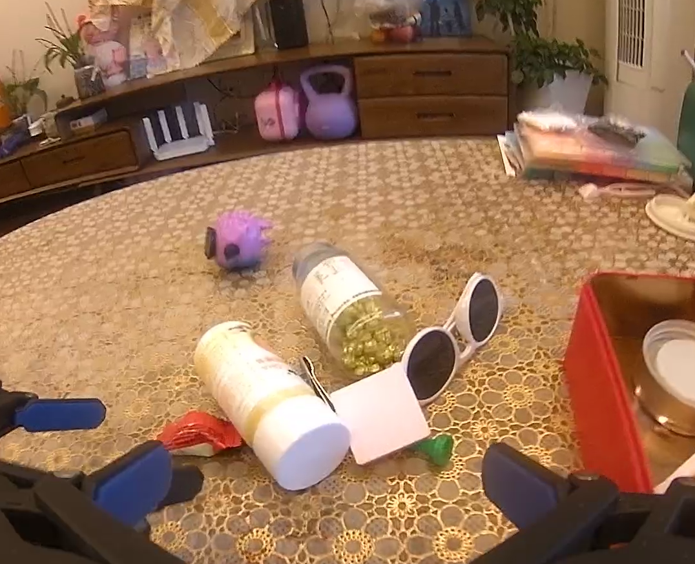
(1) how about pixel <335, 299>, is it farther than 20 cm from the camera
Solution: Yep
(2) Is pixel <455, 109> nearer to the camera than pixel <222, 543>, or the other way round? Use a full sentence.
Solution: Between pixel <222, 543> and pixel <455, 109>, the one that comes first in depth is pixel <222, 543>.
(3) Tell me the distance from the viewpoint to pixel <458, 339>. Use a full sentence.
Solution: From the lens, pixel <458, 339> is about 31.1 cm away.
(4) From where this photo was taken, how far away is pixel <301, 498>? Use a full sentence.
Solution: The camera sees pixel <301, 498> at a depth of 23.1 cm.
(5) How far from the camera would you say pixel <590, 62> is? Use a full sentence.
Solution: The distance from the camera to pixel <590, 62> is 145.3 cm.
(6) Depth of pixel <578, 2> from the viewer? Use a full sentence.
Solution: The image puts pixel <578, 2> at a depth of 138.5 cm.
